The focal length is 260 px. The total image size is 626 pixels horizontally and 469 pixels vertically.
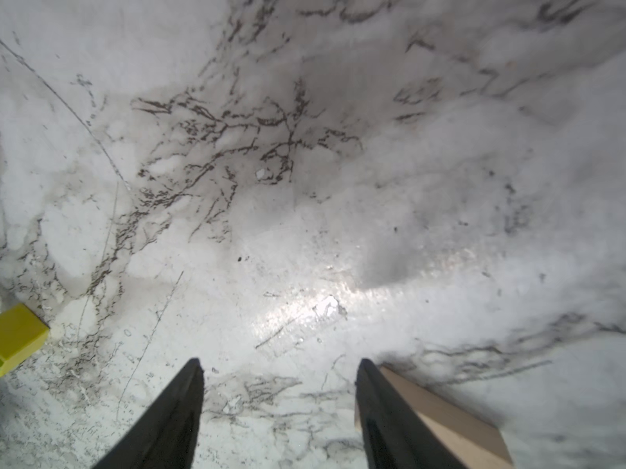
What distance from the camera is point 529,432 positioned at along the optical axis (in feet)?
0.44

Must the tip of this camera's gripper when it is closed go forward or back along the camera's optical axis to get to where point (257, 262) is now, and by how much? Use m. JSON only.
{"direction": "forward", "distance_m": 0.030}

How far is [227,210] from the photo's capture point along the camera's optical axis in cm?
11.8

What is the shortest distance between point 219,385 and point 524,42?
0.20m

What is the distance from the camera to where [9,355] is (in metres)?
0.16

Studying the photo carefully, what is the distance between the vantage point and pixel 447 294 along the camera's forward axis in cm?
11.5

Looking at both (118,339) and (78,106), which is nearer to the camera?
(78,106)

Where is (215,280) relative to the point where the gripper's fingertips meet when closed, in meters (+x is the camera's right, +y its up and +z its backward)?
(-0.039, 0.024, -0.039)

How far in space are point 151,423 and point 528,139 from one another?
0.13 meters

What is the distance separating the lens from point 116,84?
104 mm

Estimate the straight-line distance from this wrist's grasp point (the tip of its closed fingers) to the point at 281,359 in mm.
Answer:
54

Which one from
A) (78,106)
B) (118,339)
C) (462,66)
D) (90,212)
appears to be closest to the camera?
(462,66)

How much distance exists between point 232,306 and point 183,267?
0.03 meters

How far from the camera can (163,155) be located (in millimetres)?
113

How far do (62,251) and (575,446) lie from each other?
282mm

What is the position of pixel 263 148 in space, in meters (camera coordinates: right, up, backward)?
(-0.021, 0.033, -0.104)

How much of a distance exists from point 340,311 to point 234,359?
74 millimetres

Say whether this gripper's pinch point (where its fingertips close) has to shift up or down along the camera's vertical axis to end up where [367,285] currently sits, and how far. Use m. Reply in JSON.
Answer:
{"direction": "up", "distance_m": 0.027}

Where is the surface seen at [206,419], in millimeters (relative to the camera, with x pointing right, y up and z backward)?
(-77, -123, -182)

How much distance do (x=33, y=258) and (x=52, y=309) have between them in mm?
40

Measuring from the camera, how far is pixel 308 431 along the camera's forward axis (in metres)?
0.16

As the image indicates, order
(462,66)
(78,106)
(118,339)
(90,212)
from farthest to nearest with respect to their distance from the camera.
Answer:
(118,339) → (90,212) → (78,106) → (462,66)

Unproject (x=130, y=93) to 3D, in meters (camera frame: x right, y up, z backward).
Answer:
(-0.081, 0.058, -0.104)

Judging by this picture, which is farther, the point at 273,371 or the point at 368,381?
the point at 273,371

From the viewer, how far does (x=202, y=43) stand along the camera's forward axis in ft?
0.30

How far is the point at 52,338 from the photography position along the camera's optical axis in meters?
0.19

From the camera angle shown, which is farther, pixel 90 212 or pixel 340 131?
pixel 90 212
